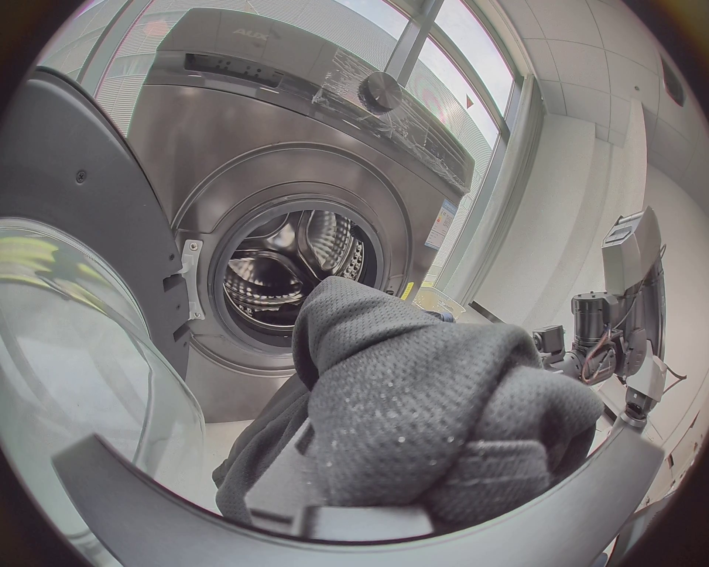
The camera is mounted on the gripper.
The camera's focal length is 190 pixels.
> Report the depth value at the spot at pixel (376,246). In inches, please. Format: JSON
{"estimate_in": 13.5}
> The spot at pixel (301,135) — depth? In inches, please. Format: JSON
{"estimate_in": 7.6}
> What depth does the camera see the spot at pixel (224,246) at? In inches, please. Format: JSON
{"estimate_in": 8.8}
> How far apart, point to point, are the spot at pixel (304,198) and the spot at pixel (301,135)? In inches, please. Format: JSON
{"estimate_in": 3.2}
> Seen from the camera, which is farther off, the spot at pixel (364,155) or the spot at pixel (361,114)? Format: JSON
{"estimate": "spot at pixel (364,155)"}
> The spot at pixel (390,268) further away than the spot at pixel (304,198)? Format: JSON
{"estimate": true}
